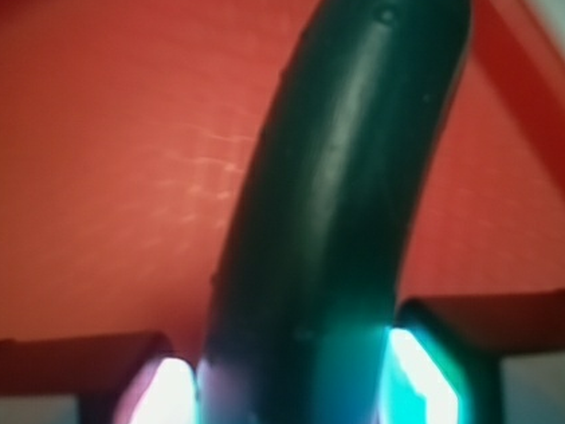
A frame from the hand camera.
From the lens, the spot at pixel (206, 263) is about 13.0 cm away.
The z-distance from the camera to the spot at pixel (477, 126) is 13.8 cm.
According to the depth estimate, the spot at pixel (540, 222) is 14.1 cm from the camera.
